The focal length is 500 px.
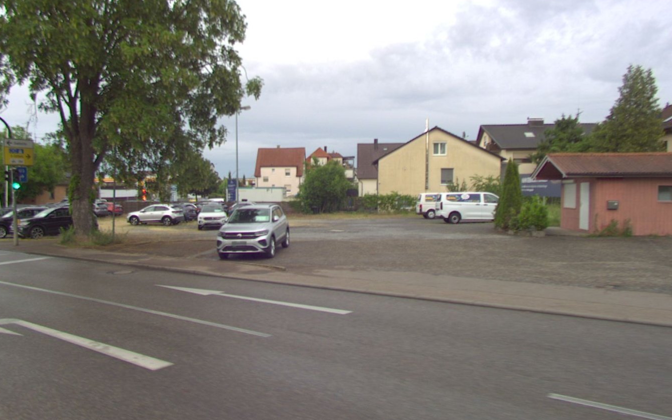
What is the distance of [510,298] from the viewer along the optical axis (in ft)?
26.5

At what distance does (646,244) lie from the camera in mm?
17198

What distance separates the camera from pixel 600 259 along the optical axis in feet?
46.0

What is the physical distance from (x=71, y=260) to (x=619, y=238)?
62.7 ft

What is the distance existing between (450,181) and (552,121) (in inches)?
854

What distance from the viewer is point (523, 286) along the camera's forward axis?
9841 millimetres

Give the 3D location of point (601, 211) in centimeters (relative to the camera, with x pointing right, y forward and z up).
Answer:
(1038, 2075, -6)

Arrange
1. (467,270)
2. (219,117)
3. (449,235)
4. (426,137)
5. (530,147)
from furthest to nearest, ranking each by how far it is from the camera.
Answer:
1. (530,147)
2. (426,137)
3. (449,235)
4. (219,117)
5. (467,270)

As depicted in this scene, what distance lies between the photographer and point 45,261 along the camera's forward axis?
50.1 ft

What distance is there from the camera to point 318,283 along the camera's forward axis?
9905 mm

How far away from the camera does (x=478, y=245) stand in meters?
17.9

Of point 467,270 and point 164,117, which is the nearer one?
point 467,270

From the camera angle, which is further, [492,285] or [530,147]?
[530,147]

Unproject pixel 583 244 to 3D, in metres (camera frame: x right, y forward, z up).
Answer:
(8.24, 17.59, -1.13)

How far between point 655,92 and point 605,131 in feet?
15.9

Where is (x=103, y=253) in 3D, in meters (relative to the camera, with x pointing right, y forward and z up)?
(-8.02, 16.47, -1.47)

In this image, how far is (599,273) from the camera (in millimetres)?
11650

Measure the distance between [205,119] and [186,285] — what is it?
11.6 meters

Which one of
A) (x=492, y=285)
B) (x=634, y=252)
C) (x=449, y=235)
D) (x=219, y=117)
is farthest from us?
(x=449, y=235)

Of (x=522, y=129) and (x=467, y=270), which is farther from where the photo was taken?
(x=522, y=129)

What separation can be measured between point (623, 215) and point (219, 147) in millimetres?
16607

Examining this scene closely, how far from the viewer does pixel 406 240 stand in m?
20.0

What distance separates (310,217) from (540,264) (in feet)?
115
